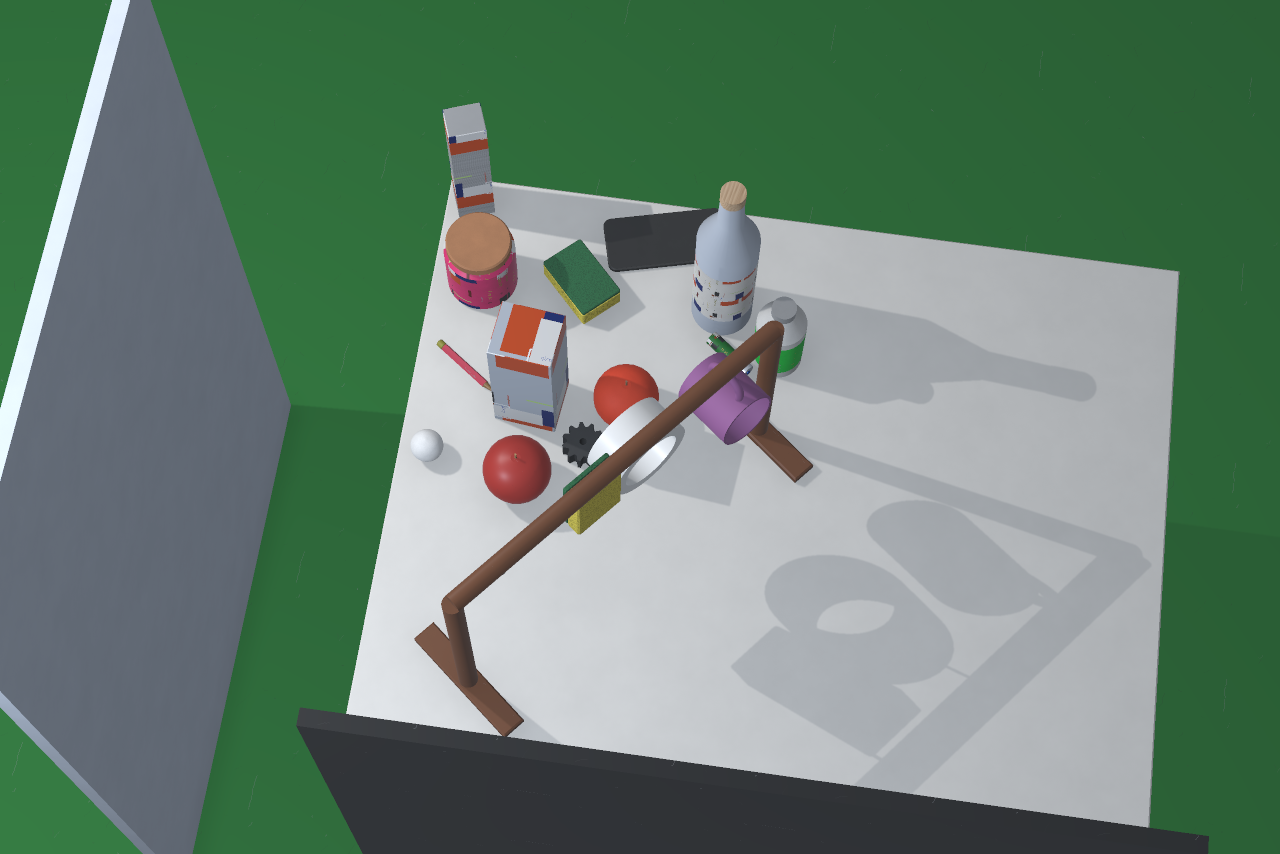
Query: What's the camera's distance to point (734, 508)? No need to be exact.
Result: The depth is 267 centimetres.
Query: What's the distance to the box at (469, 159) from the camera position? No need to be exact.
Result: Estimated at 268 centimetres.
Query: Which is at less depth: the jar at (480, 260) or point (196, 582)?
Result: The jar at (480, 260), by the look of it.
Query: Say the depth of point (722, 283). No need to be exact.
Result: Roughly 262 centimetres.
Query: Find the distance between point (587, 269) and the camera. No need to be exact.
Result: Roughly 275 centimetres.
Query: For this image, determine the depth of the gear at (579, 443). No need to be exact.
Result: Depth: 267 centimetres.
